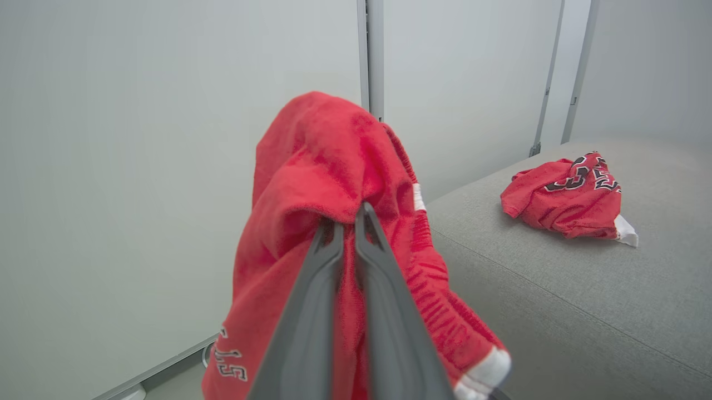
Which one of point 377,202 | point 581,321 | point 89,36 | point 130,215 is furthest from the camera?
point 130,215

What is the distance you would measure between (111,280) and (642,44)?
1734 millimetres

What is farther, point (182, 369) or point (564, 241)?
point (182, 369)

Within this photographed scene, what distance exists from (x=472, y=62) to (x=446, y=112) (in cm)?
19.2

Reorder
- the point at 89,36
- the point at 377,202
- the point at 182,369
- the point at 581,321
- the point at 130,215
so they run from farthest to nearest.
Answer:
the point at 182,369
the point at 130,215
the point at 89,36
the point at 581,321
the point at 377,202

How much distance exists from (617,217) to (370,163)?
0.524 meters

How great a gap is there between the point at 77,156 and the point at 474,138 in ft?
3.760

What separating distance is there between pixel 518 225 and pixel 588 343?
0.665ft

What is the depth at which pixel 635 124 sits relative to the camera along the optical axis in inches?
40.64

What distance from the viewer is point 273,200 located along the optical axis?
0.318ft

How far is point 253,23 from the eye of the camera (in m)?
0.507

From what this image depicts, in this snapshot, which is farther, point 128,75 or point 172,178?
point 172,178

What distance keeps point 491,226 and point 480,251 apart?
2.35 inches

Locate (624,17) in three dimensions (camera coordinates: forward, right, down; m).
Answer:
(0.956, 1.006, -0.656)

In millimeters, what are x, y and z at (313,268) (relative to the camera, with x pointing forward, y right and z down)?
(71, -11, 20)

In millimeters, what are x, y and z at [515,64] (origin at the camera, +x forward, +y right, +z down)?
(1080, 641, -513)

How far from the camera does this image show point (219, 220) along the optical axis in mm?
585

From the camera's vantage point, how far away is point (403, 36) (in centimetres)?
71.8

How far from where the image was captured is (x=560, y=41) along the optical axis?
45.87 inches

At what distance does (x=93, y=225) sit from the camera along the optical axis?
1.478 feet

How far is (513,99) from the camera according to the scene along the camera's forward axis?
3.812ft

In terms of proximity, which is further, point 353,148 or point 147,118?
point 147,118

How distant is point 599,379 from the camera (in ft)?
1.042
